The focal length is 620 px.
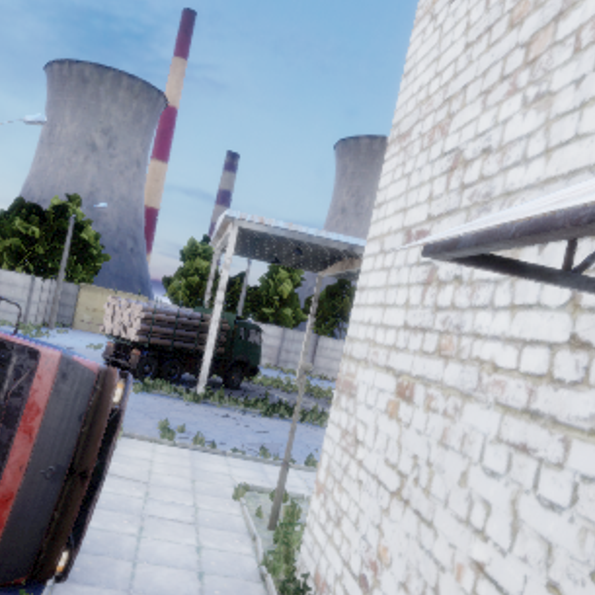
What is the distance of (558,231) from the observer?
7.06 ft

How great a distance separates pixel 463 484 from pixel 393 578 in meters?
1.57

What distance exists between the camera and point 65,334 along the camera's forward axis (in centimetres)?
4376

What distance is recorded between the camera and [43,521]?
286 inches

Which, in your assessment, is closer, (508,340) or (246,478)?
(508,340)

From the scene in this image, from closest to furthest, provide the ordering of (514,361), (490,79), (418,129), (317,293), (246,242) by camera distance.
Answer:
(514,361)
(490,79)
(418,129)
(246,242)
(317,293)

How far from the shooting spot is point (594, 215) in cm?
197

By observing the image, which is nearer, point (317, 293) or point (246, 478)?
point (246, 478)

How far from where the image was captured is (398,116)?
9728mm

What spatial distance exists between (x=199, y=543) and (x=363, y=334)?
4.67m

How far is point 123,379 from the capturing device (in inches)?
322

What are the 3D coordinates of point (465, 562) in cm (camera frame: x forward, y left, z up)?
(503, -131, -214)

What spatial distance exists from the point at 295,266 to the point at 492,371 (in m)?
35.9

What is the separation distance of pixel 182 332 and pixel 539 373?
2579 centimetres

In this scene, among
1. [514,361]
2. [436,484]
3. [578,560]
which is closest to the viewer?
[578,560]

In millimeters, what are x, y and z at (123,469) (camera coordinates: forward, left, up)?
(13372, 3910, -3859)

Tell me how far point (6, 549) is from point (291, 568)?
4.63 meters

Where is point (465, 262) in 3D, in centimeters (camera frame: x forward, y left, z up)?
(324, -82, 16)

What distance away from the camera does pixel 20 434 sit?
6911 millimetres

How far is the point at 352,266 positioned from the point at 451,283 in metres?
27.4

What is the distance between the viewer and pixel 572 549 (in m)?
3.92

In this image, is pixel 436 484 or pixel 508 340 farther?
pixel 436 484

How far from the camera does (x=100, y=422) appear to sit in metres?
7.88
